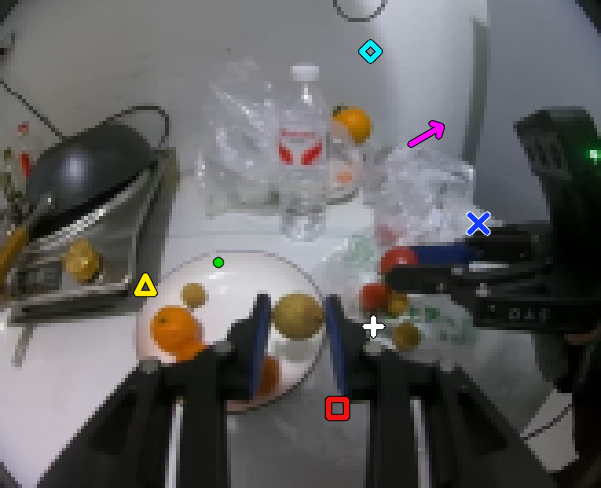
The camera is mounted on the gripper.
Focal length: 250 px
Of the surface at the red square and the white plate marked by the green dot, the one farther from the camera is the white plate marked by the green dot.
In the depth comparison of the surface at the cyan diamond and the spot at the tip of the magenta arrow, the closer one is the surface at the cyan diamond.
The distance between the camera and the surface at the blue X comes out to 10.7 inches.
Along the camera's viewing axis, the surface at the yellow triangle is 10.3 inches out.
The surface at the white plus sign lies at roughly 8.9 inches from the camera.
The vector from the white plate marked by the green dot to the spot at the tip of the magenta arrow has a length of 32.5 inches.
